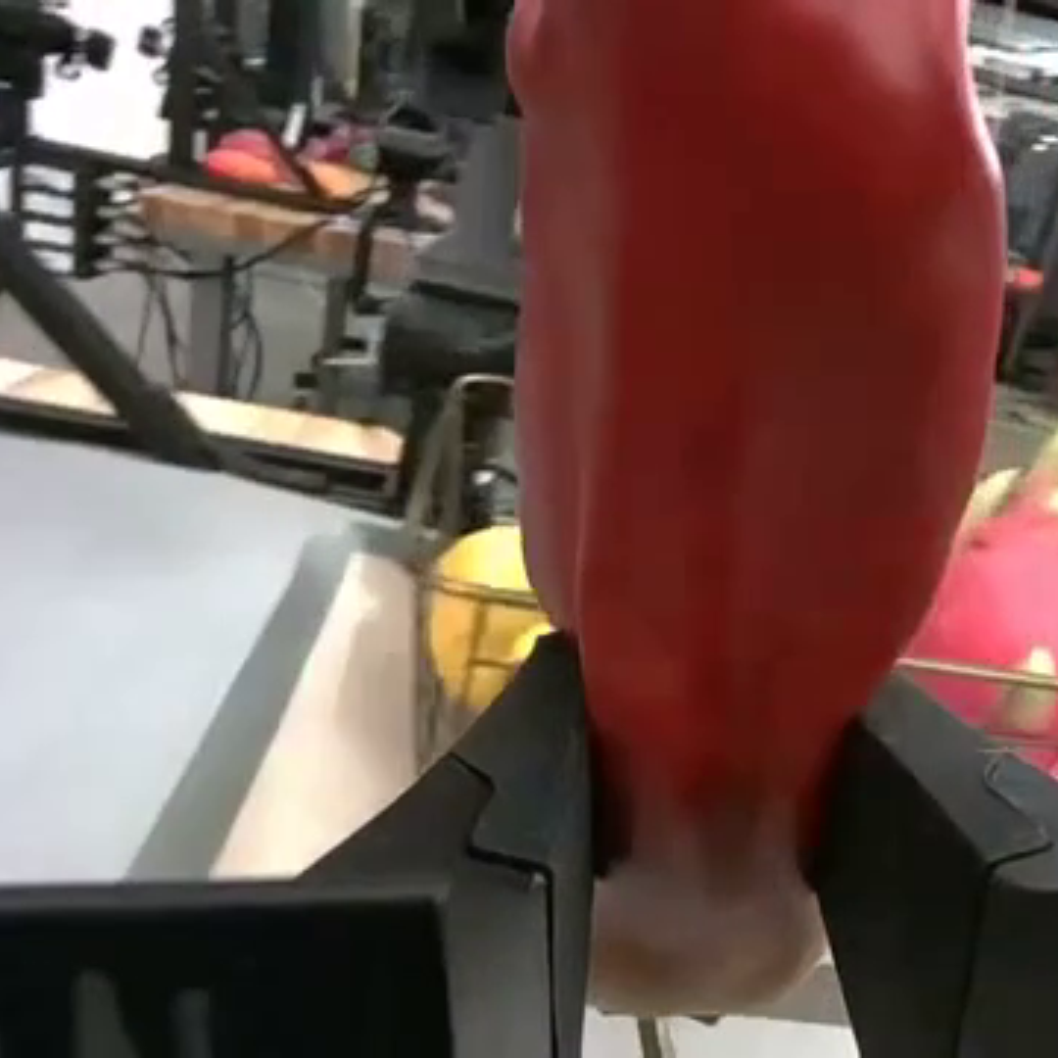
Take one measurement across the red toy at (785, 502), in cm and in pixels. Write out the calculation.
True size ~ 4.1 cm
Opposite edges: (525, 507), (966, 499)
Apparent size = sqrt((966 - 525)**2 + (507 - 499)**2) = 441 px
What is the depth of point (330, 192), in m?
1.578
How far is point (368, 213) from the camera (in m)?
1.449
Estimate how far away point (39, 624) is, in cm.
40.4
